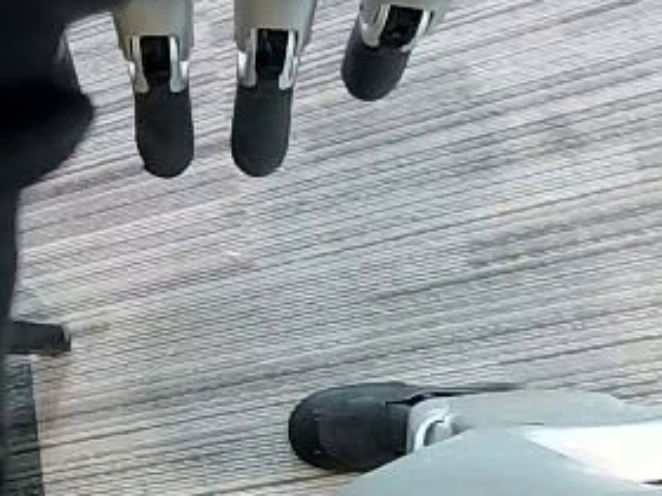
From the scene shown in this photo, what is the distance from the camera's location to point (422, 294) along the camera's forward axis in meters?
0.567

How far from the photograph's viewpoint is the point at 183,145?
0.604 ft

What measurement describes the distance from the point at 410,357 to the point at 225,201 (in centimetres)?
19.6

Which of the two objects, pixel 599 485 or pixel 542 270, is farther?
pixel 542 270

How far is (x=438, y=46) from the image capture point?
1.928 ft

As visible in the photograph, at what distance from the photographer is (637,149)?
555 mm

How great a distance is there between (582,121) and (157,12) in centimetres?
48.2

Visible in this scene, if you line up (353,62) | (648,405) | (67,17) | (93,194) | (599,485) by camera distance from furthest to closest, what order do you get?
(93,194) → (648,405) → (353,62) → (599,485) → (67,17)

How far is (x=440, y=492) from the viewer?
163 millimetres

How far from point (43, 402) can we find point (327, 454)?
10.05 inches

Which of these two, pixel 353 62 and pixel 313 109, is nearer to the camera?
pixel 353 62

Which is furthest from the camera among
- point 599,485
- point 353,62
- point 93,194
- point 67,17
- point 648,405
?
point 93,194

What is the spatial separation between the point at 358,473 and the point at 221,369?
13.3 centimetres

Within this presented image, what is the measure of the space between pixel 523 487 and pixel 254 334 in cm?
44.2

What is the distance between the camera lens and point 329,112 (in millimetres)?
596

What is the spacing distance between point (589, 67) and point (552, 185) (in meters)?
0.095

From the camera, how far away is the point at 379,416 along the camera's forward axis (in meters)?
0.537

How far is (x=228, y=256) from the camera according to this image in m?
0.596

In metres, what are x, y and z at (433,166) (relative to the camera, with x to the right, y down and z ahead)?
(0.079, -0.065, 0.578)

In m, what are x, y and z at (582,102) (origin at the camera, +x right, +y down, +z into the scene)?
(0.186, -0.111, 0.565)

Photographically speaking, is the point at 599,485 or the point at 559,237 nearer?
the point at 599,485

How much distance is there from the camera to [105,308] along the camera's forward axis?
0.608 m

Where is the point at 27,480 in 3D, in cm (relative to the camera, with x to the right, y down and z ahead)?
(-26.5, 20.3, 60.2)
